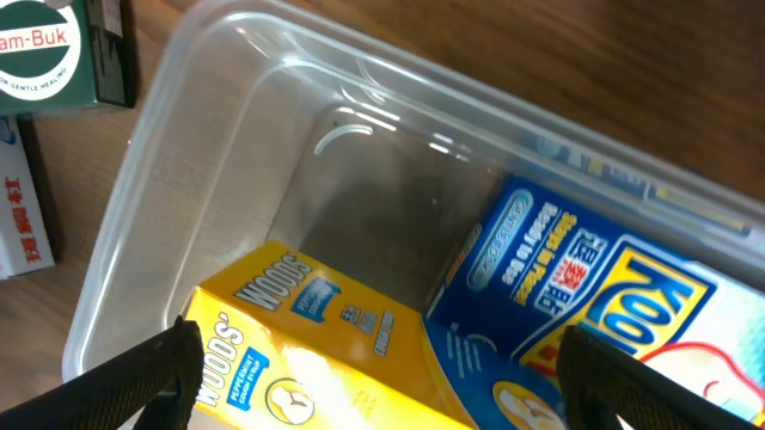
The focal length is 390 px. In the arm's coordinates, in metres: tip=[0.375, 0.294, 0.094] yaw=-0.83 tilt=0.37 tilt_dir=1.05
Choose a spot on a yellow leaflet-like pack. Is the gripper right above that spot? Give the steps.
Yellow leaflet-like pack: pixel (328, 358)
Going straight down, the gripper lands at: (403, 267)
Gap right in the image: about -0.018 m
Gap up in the image: about -0.011 m
Image right, in the arm's axes = (cos(yaw), sin(yaw)) = (cos(-0.83), sin(-0.83)) = (0.675, -0.738)
Image up, in the arm's axes = (-sin(yaw), cos(yaw)) = (0.738, 0.675)
Move = gap right * image right + gap up * image up = -0.018 * (0.675, -0.738) + (-0.011) * (0.738, 0.675) = (-0.020, 0.006) m
Target = tip + move = (0.375, 0.294) + (-0.020, 0.006) = (0.355, 0.300) m
Length of the move = sqrt((-0.020)^2 + 0.006^2) = 0.021 m
Lined up (within 0.02 m)? 0.021 >= 0.02, so no
